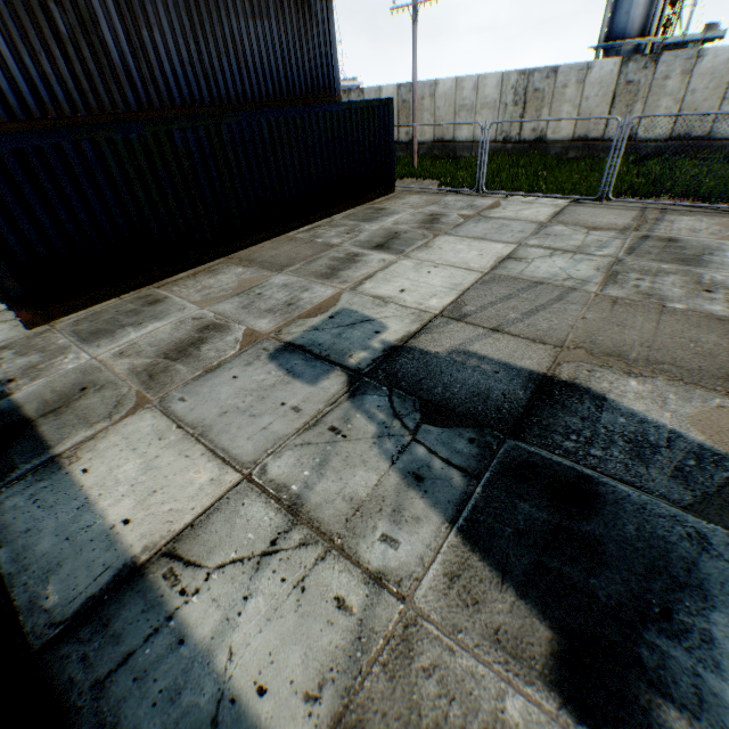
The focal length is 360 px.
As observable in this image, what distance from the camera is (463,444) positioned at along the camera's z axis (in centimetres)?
388

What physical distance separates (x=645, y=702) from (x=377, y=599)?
170cm

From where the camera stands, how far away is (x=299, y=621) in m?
2.66

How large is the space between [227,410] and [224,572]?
6.73 feet

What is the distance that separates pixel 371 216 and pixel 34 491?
10531 millimetres

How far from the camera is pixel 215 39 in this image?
1006 centimetres

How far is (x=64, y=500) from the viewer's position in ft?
12.1

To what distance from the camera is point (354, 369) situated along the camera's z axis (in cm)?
510

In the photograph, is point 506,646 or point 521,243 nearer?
point 506,646

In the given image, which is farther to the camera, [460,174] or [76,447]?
[460,174]

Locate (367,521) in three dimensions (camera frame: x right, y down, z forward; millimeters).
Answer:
(25, 1399, 3256)

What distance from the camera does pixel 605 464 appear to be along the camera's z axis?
355cm

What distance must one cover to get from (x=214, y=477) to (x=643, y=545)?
12.7ft

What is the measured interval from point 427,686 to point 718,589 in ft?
7.25

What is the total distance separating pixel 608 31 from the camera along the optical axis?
27109mm

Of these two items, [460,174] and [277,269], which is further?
[460,174]

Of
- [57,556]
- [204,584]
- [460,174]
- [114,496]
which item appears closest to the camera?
[204,584]

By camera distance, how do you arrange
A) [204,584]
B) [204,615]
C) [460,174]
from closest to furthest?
[204,615]
[204,584]
[460,174]

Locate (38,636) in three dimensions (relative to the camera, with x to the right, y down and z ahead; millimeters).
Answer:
(-2429, 2022, 2713)

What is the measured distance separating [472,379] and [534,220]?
7513mm

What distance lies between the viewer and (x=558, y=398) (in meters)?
4.34

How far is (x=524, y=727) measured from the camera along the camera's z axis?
7.01 ft

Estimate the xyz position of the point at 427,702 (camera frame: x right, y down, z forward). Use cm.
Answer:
(39, 209, 226)
